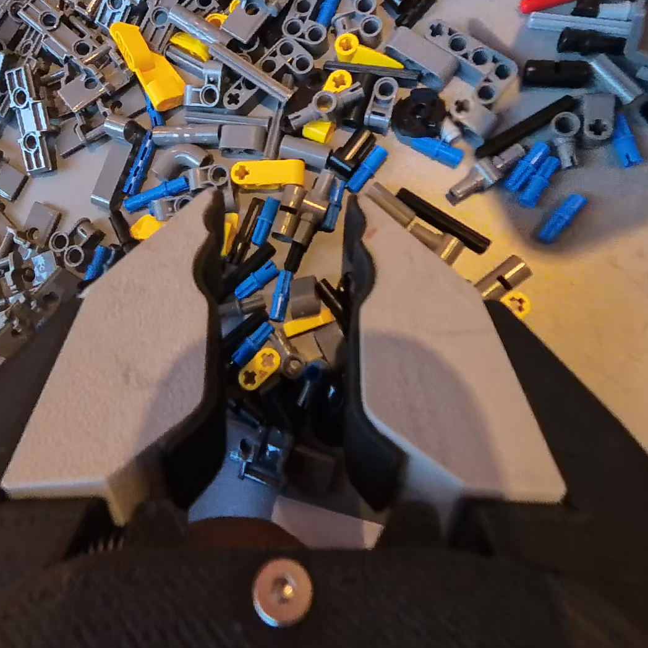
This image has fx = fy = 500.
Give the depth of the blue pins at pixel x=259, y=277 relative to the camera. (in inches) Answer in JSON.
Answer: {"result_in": 6.2}
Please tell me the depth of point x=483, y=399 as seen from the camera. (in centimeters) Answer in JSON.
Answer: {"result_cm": 7.9}
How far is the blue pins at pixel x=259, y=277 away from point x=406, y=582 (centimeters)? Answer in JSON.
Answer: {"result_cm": 11.2}
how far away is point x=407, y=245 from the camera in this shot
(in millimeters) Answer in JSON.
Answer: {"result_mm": 109}
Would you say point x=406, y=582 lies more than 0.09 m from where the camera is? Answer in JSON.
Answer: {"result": false}
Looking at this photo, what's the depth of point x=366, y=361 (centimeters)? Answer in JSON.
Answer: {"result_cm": 8.3}
